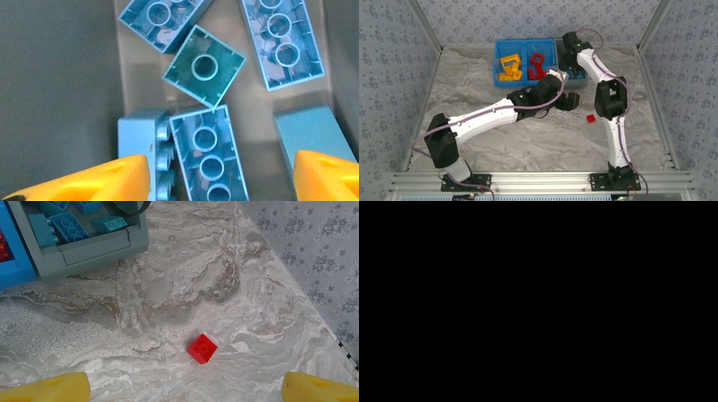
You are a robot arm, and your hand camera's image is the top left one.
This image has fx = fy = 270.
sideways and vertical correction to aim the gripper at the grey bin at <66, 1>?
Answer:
Left by 67 millimetres, up by 47 millimetres.
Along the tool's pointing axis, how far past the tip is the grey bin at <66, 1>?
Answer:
48 millimetres.
